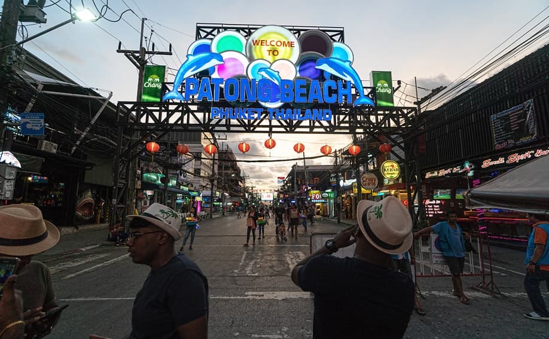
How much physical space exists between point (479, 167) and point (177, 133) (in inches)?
1888

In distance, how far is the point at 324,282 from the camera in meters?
1.63

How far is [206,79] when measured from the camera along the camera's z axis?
12703 millimetres

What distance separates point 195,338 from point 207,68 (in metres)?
14.3

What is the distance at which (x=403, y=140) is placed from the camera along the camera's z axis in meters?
14.2

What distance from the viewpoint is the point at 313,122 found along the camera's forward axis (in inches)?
532

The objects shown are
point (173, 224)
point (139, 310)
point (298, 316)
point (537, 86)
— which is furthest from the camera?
point (537, 86)

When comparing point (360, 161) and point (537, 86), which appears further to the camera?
point (360, 161)

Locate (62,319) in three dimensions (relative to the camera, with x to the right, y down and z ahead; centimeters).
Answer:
(-366, 259, 436)

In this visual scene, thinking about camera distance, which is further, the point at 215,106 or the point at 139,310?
the point at 215,106

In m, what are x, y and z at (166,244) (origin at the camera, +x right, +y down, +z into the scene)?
(-0.84, 0.58, 1.95)

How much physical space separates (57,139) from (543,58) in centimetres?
2474

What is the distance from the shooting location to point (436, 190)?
667 inches

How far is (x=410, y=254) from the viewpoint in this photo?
5.46m

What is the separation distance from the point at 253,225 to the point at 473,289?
8.77 metres

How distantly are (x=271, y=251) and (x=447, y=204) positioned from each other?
1237 centimetres

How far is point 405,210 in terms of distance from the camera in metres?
1.72

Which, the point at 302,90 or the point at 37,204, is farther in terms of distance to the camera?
the point at 37,204

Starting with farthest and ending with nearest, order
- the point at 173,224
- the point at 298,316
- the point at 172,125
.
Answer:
the point at 172,125 > the point at 298,316 > the point at 173,224

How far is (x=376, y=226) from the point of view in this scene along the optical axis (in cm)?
164

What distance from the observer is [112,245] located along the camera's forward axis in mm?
12125

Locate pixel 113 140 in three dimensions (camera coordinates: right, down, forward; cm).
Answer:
(-1260, -224, 1970)

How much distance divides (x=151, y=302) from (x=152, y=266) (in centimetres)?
30
